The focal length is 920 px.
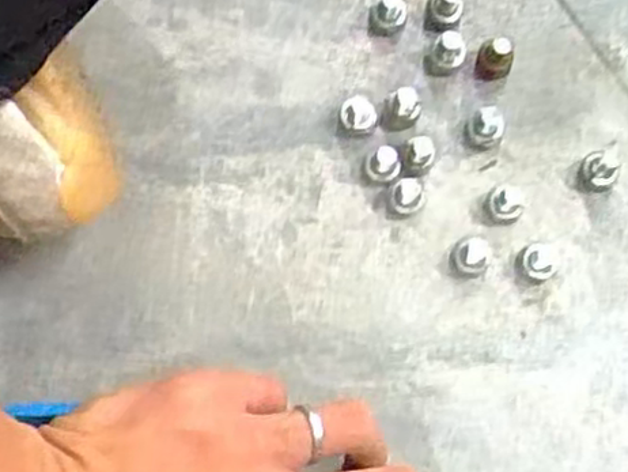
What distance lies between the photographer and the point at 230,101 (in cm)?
36.4

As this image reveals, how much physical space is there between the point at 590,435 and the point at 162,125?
7.83 inches

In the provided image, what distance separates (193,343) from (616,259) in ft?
0.53

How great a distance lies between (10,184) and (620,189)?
22.6cm

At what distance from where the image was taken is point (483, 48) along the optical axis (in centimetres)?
36.8

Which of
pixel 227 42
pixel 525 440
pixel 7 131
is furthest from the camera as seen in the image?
pixel 227 42

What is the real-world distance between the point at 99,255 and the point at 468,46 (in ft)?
0.54

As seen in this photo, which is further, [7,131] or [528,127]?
[528,127]

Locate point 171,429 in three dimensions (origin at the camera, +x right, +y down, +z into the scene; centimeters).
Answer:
(-4.3, 5.9, 27.9)

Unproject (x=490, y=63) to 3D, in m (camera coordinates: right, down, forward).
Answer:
(0.068, -0.066, 0.361)

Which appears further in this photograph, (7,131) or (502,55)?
(502,55)

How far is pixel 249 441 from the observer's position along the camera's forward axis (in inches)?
11.13

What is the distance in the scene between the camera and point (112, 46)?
0.37 metres

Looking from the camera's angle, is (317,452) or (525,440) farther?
(525,440)

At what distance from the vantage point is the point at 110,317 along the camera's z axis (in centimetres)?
33.9

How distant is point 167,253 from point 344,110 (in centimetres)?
8.7

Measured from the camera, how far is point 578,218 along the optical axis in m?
0.36

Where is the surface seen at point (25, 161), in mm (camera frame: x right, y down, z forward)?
(-85, -22, 269)

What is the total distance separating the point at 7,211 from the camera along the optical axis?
0.28m

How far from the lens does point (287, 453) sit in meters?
0.28

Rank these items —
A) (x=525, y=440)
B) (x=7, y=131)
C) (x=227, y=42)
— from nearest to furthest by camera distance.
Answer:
(x=7, y=131)
(x=525, y=440)
(x=227, y=42)

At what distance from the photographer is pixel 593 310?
34.7cm

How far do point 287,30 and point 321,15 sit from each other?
1.5 centimetres
